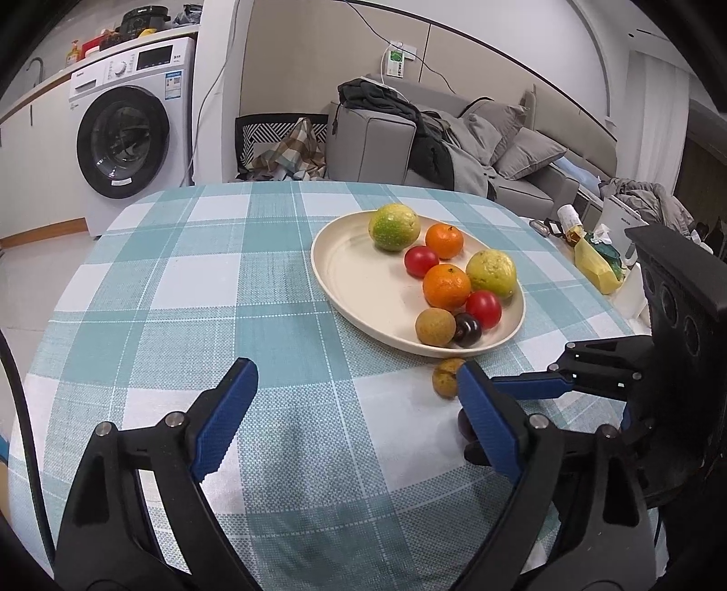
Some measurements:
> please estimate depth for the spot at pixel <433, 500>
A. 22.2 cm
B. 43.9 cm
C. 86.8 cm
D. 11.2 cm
D
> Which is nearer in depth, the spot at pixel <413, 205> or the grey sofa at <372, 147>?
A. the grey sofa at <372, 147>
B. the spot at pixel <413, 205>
B
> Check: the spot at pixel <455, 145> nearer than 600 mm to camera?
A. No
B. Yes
A
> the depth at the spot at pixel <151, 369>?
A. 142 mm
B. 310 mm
A
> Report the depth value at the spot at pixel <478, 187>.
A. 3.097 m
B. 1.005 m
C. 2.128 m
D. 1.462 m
B
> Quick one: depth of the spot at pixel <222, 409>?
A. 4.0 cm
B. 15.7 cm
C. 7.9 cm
C
